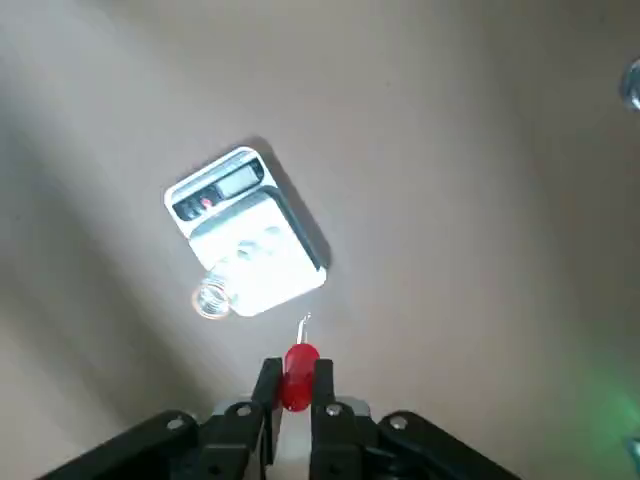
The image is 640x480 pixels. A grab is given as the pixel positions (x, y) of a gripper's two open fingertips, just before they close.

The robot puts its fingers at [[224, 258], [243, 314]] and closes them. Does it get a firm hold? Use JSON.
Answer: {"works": true}

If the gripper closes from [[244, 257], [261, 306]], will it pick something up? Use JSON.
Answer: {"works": false, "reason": "misses"}

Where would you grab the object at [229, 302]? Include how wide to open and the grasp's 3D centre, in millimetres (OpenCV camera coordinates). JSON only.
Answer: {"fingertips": [[199, 272], [243, 305]], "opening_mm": 63, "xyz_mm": [-115, 55, 446]}

